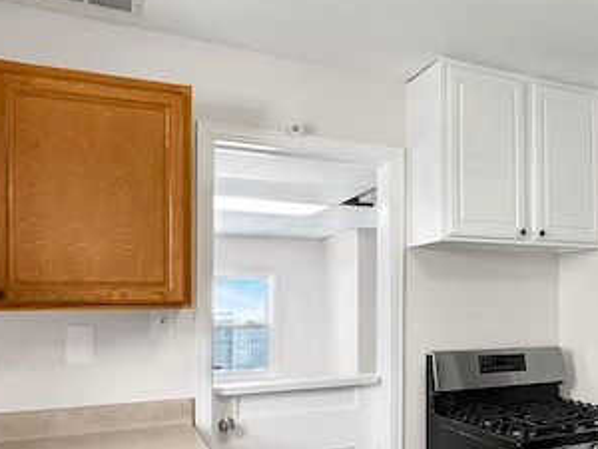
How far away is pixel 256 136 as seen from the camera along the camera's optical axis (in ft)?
8.49

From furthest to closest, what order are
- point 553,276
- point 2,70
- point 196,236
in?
point 553,276 → point 196,236 → point 2,70

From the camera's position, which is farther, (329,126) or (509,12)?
(329,126)

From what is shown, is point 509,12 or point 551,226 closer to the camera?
point 509,12

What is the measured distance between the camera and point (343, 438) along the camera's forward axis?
2.66 metres

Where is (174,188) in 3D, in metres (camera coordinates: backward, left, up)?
(-2.09, 0.39, 0.10)

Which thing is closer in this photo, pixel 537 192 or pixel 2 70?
pixel 2 70

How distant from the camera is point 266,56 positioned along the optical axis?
105 inches

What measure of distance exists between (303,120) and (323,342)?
4.43 meters

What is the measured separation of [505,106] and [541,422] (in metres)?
1.36

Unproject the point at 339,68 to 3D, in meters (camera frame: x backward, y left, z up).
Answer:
(-2.77, -0.20, 0.66)

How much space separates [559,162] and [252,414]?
1777 mm

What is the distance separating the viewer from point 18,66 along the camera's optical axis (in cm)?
205

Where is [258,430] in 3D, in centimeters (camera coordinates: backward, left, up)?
(-254, 17, -89)

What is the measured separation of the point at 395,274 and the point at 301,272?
409 centimetres

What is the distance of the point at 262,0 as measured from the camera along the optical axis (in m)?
2.25

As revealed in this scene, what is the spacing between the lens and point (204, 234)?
2440 mm

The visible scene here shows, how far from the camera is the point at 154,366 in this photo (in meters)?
2.33

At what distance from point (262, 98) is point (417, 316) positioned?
3.79 feet

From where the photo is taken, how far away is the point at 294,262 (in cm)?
675

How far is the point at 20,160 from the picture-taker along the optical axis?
2002 mm

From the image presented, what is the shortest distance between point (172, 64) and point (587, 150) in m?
1.85

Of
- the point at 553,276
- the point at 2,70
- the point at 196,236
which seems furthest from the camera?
the point at 553,276
